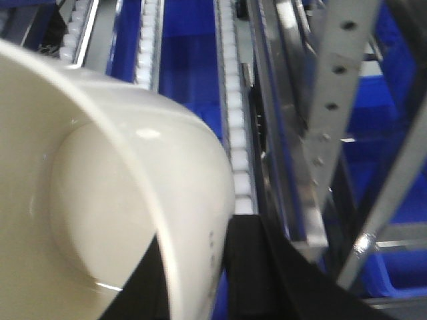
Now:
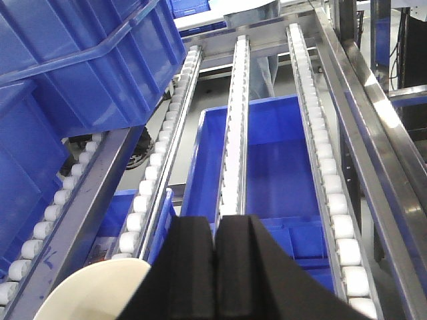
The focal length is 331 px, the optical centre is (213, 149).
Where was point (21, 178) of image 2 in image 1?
out of view
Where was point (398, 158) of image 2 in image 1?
[283, 45]
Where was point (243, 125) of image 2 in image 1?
[159, 10]
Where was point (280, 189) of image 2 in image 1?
[197, 80]
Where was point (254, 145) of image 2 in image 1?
[175, 37]
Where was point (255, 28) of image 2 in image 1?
out of view
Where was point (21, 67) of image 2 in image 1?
out of view
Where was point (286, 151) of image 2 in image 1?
[205, 45]
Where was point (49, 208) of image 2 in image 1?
out of view
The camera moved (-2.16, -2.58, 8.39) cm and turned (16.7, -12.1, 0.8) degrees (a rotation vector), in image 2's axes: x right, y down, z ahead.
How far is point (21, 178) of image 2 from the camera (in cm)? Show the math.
Same point in image 1: out of view, so can't triangulate
Depth ≈ 56.4 cm
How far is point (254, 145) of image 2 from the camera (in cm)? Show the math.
Same point in image 1: (175, 37)
Lens distortion: small
Corrected for the turn = (175, 37) rotated by (-16.7, 12.1, -0.8) degrees = (245, 138)
Parallax in x = 245 − 254 = -9 px, too small to triangulate
Depth ≈ 108.9 cm
